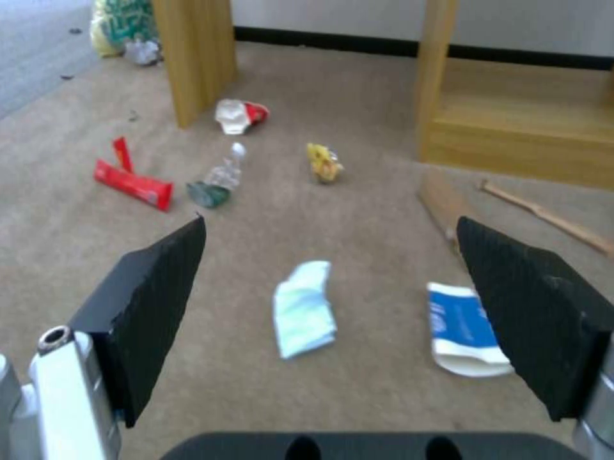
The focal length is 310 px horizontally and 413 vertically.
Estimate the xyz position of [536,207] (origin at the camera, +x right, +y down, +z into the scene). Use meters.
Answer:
(0.498, -0.037, 0.664)

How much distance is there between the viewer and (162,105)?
100.2cm

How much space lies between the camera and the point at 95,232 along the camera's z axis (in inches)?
25.07

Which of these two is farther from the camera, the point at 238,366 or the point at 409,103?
the point at 409,103

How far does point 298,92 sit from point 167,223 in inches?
23.27

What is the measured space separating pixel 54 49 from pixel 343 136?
4.451 ft

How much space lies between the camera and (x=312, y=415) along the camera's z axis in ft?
1.369

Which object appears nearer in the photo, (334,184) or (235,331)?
(235,331)

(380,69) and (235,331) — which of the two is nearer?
(235,331)

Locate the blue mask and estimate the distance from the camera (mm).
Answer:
(304, 308), 479 mm

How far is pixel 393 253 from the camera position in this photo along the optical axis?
1.959 feet

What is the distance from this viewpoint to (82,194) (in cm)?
71.4

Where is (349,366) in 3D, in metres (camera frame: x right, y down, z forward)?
(0.062, 0.153, 0.460)

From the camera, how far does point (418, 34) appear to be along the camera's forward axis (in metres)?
1.235

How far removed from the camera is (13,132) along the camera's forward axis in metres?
0.891

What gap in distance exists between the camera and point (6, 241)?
623mm

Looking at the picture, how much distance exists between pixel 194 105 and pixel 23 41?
1.126 m

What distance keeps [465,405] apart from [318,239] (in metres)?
0.327
